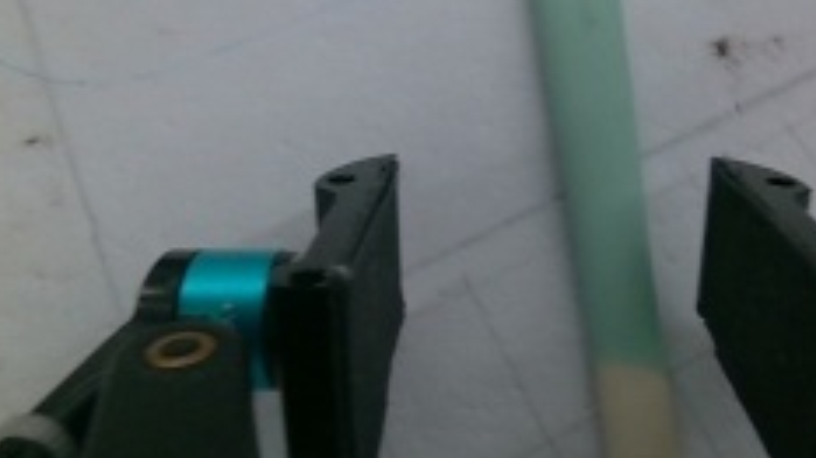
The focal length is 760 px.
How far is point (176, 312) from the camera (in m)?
0.075
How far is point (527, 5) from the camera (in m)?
0.136
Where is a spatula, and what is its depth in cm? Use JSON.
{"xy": [597, 183], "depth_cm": 11.9}
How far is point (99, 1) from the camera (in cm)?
13.5
